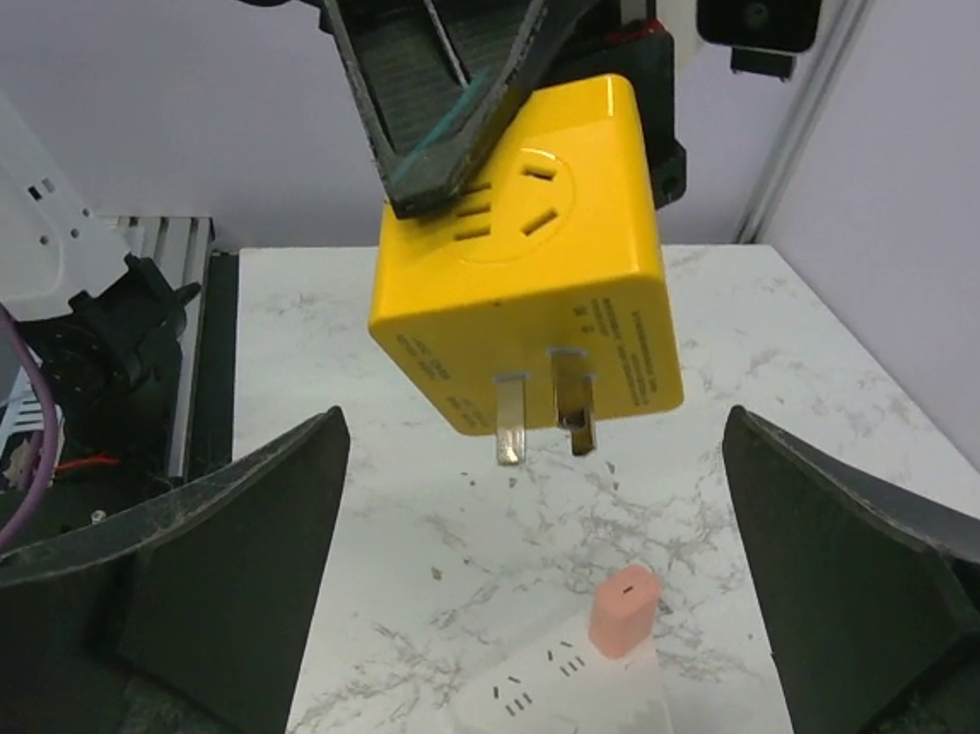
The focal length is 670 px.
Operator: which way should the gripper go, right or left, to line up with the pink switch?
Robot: right
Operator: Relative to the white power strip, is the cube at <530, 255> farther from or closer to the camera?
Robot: closer
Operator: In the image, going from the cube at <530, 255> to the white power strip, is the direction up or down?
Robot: down
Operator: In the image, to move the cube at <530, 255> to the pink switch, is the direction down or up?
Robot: down
